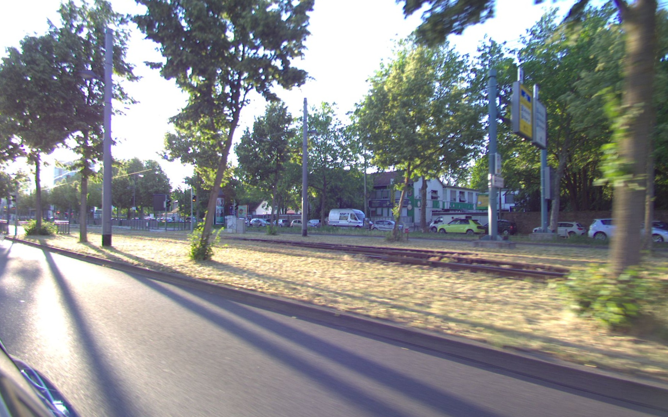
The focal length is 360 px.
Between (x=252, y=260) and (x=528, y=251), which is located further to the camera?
(x=528, y=251)

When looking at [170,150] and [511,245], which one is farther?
[170,150]

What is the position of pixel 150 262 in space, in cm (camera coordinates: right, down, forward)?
(-486, 140, 970)

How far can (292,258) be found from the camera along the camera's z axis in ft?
37.8

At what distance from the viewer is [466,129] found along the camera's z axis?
16654 mm

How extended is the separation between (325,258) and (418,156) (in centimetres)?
836

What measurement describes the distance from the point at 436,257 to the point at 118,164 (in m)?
14.6

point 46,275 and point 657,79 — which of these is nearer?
point 657,79

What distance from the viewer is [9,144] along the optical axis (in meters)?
20.5

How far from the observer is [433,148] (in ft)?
57.8

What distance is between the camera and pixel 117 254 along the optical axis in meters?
12.1

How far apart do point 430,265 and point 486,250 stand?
5.11 metres

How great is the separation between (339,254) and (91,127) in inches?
560

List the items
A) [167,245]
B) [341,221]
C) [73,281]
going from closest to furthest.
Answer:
[73,281]
[167,245]
[341,221]

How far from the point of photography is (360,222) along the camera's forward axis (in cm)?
3931

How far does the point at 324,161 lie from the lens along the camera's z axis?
44.2m

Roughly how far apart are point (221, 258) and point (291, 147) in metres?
15.3

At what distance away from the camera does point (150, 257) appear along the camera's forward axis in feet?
37.7

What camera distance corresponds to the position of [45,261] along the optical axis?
1190cm

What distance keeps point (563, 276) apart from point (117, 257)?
1235 centimetres

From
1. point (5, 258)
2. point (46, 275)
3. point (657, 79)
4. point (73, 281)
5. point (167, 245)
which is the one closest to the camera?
point (657, 79)

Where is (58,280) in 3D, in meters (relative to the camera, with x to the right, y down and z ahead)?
(-6.25, 1.58, 8.30)

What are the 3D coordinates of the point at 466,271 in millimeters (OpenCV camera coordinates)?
(3362, 1554, 9232)
